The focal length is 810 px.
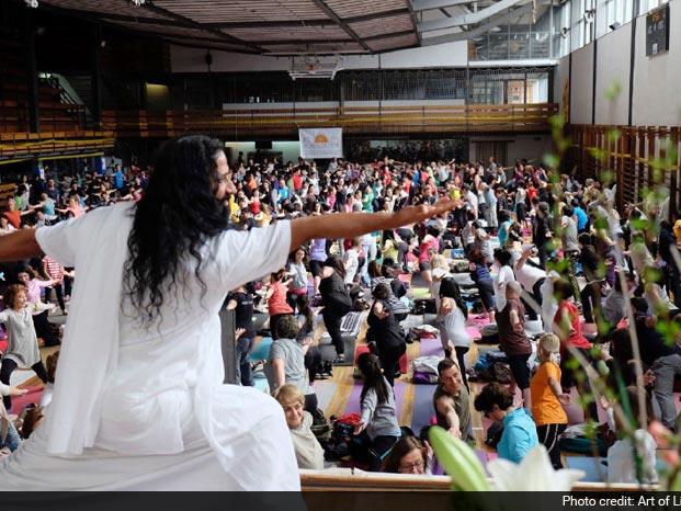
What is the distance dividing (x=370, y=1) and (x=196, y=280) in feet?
57.4

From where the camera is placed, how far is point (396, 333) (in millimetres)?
7335

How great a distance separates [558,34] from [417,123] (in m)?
6.17

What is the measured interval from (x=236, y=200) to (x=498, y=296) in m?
7.95

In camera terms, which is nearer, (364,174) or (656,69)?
(656,69)

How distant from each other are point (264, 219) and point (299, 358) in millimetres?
6691

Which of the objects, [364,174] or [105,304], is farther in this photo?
[364,174]

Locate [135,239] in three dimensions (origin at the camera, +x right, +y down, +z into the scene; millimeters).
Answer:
(-510, -40, 2021)

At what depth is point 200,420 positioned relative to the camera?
2011 millimetres

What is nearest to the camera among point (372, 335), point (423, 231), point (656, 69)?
point (372, 335)

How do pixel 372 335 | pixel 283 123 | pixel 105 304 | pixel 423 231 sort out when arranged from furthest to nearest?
pixel 283 123 → pixel 423 231 → pixel 372 335 → pixel 105 304

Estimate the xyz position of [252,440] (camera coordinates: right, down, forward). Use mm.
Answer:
(-221, 466, 2054)

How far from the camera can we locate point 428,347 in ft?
30.7

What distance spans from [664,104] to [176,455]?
16866 millimetres

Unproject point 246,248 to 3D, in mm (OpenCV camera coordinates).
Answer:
(-229, -17, 1973)

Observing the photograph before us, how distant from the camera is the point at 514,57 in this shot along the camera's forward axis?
30.8 meters

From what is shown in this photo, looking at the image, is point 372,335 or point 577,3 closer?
point 372,335

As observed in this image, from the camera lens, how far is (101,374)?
1.97 metres

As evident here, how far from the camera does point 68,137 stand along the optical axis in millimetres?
24164

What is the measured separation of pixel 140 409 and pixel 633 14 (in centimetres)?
2020

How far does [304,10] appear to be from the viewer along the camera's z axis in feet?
63.3

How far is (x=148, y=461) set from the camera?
2058mm

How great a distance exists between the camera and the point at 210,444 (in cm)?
203
